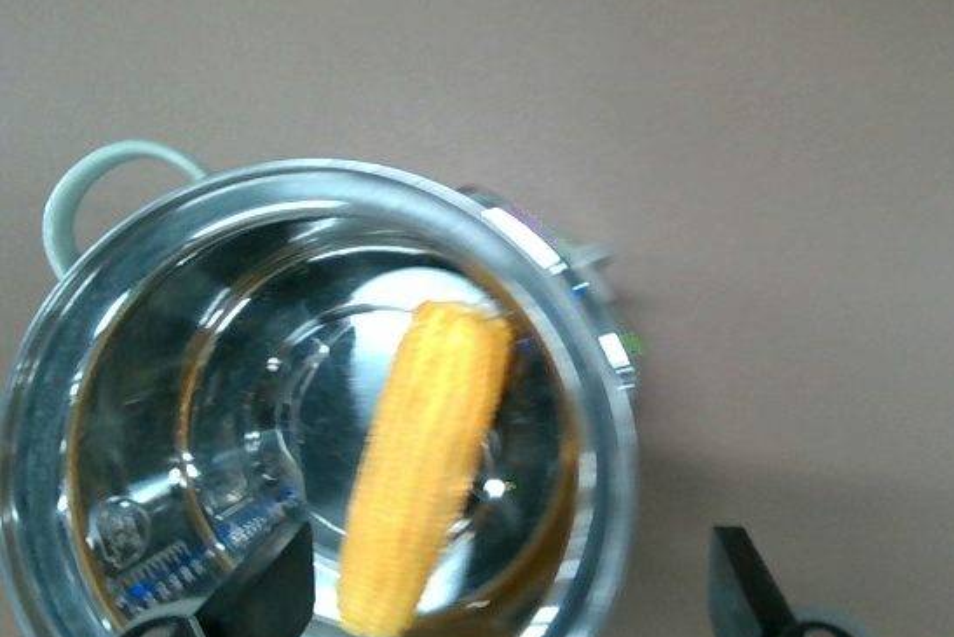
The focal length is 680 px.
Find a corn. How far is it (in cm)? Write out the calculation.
Pixel: (421, 459)
Edges: (361, 636), (470, 308)
Size in the image = sqrt((470 - 361)**2 + (636 - 308)**2) = 346 px
Physical size ~ 14.6 cm
Distance from the camera = focal length * physical size / size in the image = 680 * 14.6 / 346 = 28.7 cm
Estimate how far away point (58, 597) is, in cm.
25.3
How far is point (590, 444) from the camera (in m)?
0.251
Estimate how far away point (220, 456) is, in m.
0.321
